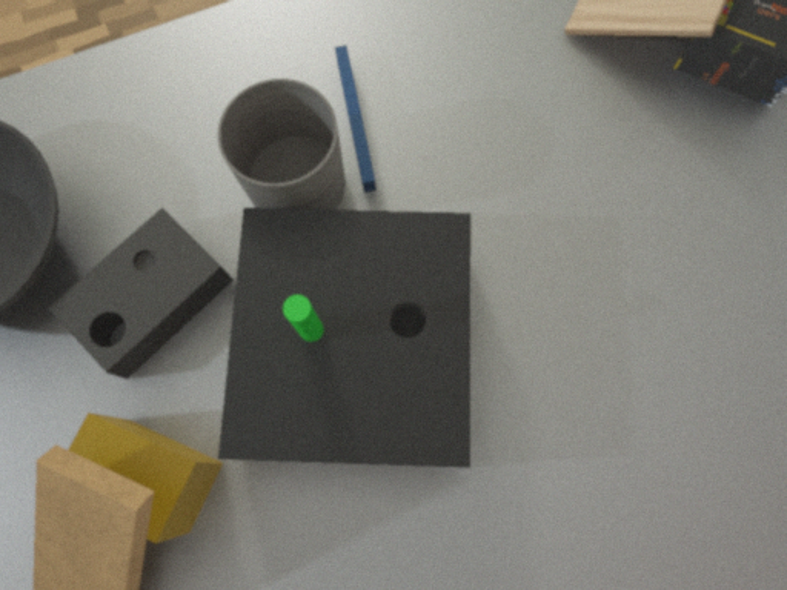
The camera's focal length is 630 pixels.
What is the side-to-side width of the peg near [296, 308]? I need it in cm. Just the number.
1.2
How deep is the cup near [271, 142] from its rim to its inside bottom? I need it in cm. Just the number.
5.7
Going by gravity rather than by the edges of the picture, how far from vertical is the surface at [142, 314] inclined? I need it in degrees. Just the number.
90
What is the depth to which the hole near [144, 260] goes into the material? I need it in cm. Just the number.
0.3
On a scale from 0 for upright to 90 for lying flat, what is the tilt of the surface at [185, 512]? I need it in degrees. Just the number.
0
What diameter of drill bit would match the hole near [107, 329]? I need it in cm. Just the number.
2.0
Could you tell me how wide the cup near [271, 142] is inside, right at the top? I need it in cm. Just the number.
5.9
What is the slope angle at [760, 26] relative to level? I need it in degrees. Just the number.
0
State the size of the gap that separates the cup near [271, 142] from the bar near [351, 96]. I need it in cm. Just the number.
0.9
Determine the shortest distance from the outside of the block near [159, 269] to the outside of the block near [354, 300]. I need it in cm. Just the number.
1.5
